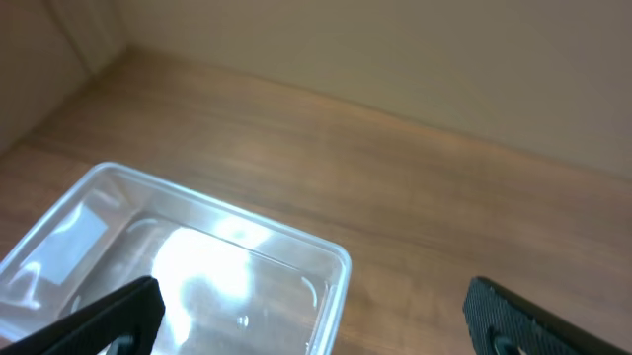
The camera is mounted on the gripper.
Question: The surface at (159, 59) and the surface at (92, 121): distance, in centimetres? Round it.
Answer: approx. 18 centimetres

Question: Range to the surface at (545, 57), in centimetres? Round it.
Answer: approx. 42 centimetres

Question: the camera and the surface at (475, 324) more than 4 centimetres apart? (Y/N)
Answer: Y

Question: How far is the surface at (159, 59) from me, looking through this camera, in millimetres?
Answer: approx. 637 millimetres

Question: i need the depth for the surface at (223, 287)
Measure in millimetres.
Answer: approx. 402 millimetres

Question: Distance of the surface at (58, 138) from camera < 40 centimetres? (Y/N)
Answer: N

